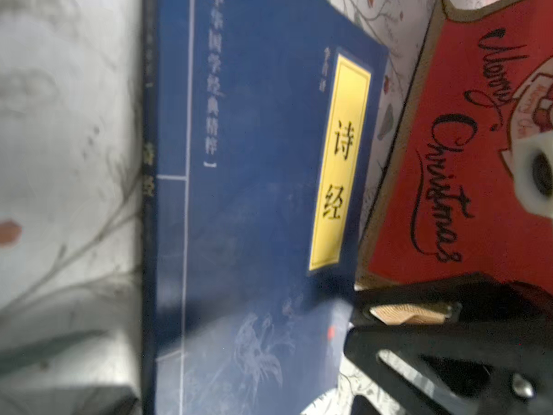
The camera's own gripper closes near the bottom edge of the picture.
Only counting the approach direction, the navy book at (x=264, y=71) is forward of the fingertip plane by 5.6 centimetres.
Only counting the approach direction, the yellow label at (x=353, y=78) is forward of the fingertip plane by 10.2 centimetres.
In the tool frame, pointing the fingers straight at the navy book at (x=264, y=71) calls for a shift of 0.7 centimetres to the right and 8.8 centimetres up.
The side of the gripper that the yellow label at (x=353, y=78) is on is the right.
